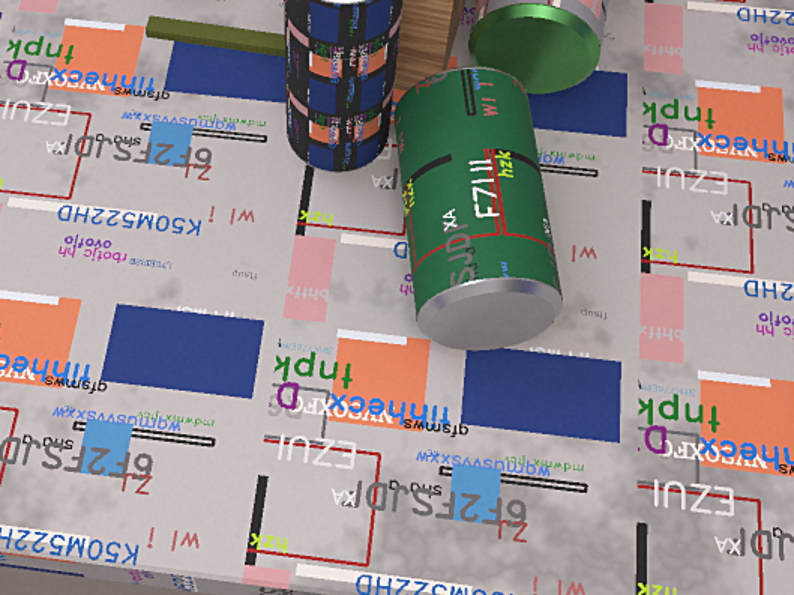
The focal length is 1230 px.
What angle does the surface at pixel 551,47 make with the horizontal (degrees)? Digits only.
90
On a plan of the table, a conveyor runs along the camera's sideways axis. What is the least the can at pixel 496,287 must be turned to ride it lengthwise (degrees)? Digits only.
85
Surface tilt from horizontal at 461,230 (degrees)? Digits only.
24
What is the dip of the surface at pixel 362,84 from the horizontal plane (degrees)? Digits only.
90
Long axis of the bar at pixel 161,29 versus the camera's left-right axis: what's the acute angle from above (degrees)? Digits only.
9
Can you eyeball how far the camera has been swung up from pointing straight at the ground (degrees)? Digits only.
29
